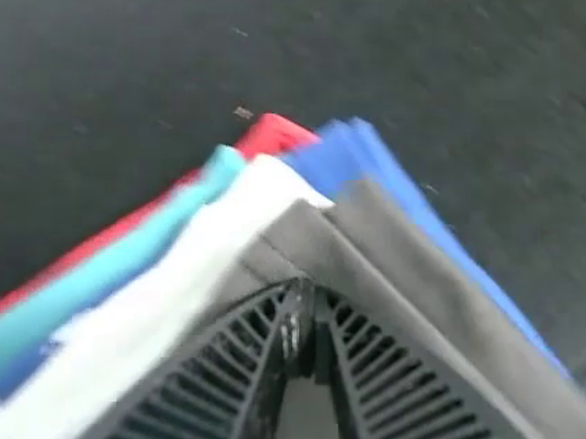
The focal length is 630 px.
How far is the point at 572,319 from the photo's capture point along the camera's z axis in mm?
201

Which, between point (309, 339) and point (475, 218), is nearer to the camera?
point (309, 339)

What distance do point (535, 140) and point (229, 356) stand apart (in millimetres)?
152

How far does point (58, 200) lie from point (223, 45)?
84 mm

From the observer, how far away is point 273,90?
0.234 meters

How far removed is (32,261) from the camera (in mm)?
235

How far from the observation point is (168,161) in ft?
0.770

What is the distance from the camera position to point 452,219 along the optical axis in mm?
214

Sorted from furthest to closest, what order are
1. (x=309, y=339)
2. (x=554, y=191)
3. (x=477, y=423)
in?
1. (x=554, y=191)
2. (x=309, y=339)
3. (x=477, y=423)

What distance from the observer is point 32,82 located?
0.250 m

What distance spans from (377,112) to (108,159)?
0.101 meters

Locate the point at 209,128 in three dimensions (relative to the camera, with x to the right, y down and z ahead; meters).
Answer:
(-0.031, -0.034, 0.235)

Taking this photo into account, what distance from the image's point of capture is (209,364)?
4.09 inches

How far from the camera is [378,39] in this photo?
0.232m

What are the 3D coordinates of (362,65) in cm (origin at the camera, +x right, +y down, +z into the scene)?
(2.6, -5.7, 23.1)

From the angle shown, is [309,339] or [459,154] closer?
[309,339]

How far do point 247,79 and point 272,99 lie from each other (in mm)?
13

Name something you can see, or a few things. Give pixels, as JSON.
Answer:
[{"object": "grey top shirt", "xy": [477, 313]}]
